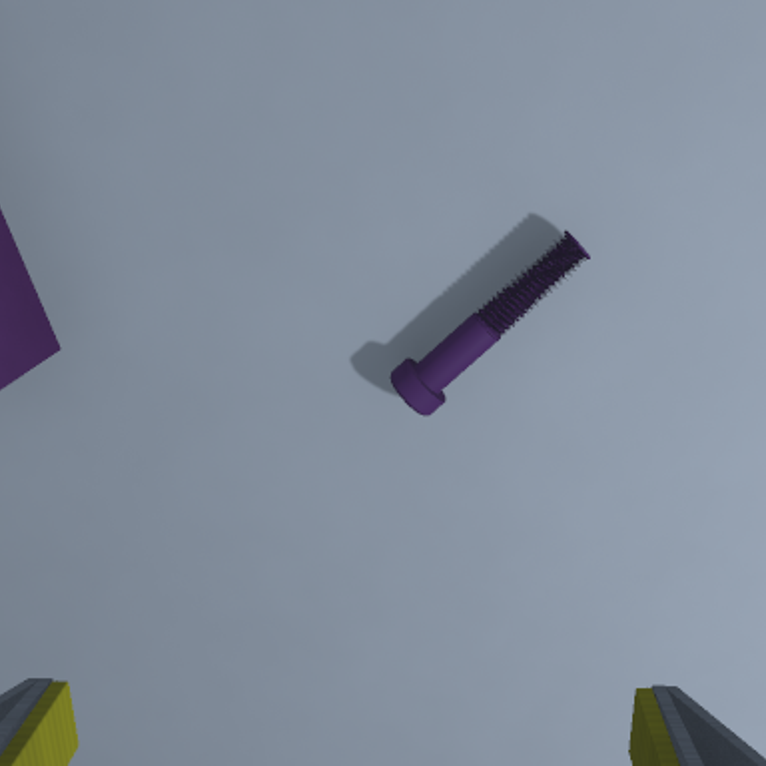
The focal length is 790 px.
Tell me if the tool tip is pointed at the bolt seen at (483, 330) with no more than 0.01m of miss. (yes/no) No
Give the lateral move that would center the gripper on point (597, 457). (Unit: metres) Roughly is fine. 0.08m to the right.
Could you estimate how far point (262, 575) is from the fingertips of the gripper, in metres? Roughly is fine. Something like 0.30m.
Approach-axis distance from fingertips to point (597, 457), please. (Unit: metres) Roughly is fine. Roughly 0.25m ahead of the tips.
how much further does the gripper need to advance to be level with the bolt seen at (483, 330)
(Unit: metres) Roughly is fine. 0.23m along the approach axis.
